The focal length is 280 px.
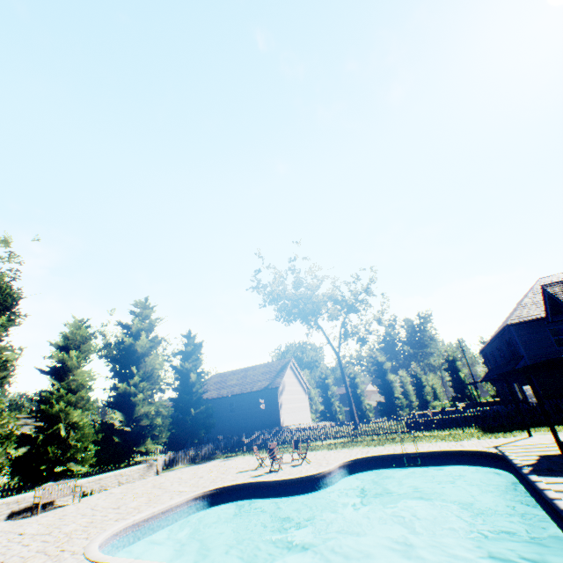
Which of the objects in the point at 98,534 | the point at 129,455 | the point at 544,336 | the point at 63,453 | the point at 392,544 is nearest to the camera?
the point at 98,534

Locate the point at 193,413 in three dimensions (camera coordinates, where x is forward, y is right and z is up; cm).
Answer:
(2744, -853, -1290)

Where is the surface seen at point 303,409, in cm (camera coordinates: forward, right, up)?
(4341, 346, -1974)

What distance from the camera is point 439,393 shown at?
2426 inches

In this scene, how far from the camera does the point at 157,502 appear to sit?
1173 centimetres

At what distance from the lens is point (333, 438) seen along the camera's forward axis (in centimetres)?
2353

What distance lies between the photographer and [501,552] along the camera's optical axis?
968 cm

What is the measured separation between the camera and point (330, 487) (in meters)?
13.3

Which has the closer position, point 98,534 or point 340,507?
point 98,534

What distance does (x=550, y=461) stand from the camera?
1001 cm

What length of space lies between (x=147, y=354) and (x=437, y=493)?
21752mm

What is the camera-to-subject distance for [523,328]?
2253 cm

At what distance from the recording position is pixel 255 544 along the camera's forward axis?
12227mm

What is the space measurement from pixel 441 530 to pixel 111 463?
21.3 m

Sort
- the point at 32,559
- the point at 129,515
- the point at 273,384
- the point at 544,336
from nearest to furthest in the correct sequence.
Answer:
the point at 32,559 → the point at 129,515 → the point at 544,336 → the point at 273,384

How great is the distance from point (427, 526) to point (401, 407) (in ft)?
125

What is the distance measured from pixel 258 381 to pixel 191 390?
47.1ft

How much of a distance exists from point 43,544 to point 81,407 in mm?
11178

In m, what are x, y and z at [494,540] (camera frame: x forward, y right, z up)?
(10.45, 7.92, -9.61)

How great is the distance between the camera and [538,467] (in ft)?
31.2

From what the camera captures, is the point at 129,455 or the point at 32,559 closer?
the point at 32,559

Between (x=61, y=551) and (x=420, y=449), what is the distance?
15.6 meters

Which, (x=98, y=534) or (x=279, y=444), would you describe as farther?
(x=279, y=444)
